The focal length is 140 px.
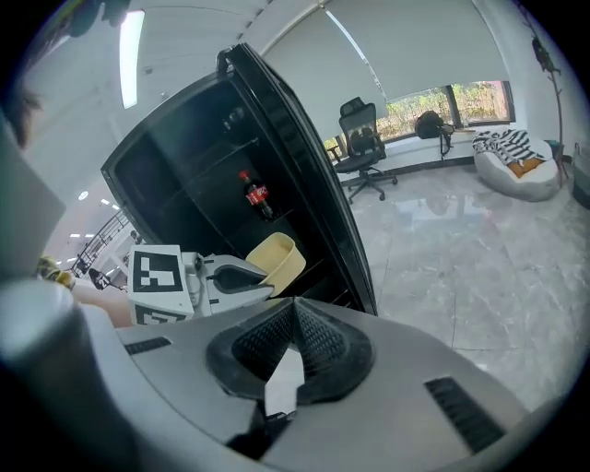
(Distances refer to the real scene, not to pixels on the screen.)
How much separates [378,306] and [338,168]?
1.366 meters

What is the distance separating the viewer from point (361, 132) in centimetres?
144.4

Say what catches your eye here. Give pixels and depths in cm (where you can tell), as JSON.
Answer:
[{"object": "tall black cabinet", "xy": [183, 175]}, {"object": "black office chair", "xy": [360, 138], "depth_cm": 143.0}, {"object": "striped bean bag", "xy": [516, 154]}]

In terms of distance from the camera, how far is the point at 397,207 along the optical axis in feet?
3.645

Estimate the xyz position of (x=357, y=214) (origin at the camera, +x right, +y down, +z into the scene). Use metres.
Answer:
(0.616, -0.188, 1.358)

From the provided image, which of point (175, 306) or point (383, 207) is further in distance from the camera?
point (383, 207)

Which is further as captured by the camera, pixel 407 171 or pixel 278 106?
pixel 407 171

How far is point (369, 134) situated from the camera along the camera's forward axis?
1.356m

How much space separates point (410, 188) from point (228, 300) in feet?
5.745

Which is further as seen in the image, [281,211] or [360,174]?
[360,174]

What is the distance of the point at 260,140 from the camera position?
0.865 ft

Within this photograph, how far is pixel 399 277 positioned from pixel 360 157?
1.352 meters

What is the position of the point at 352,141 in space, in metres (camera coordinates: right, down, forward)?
(0.703, -1.156, 1.517)

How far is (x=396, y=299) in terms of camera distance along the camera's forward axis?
608mm

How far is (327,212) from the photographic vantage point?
293mm

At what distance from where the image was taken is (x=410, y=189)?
119.2cm

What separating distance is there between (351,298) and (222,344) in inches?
24.25

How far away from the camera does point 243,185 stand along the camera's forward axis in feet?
1.197
